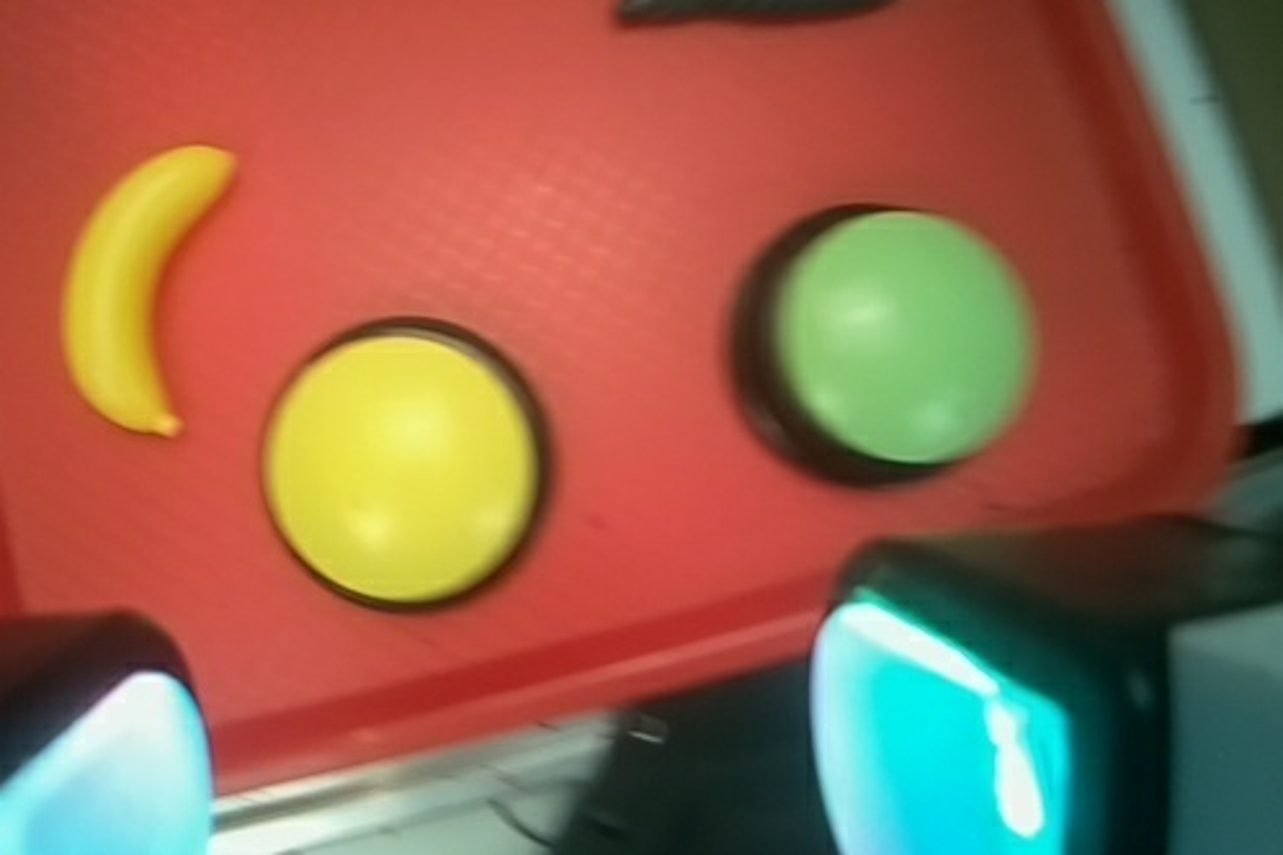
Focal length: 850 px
The real-world width of the yellow button at (400,462) is close to 3.0 in.
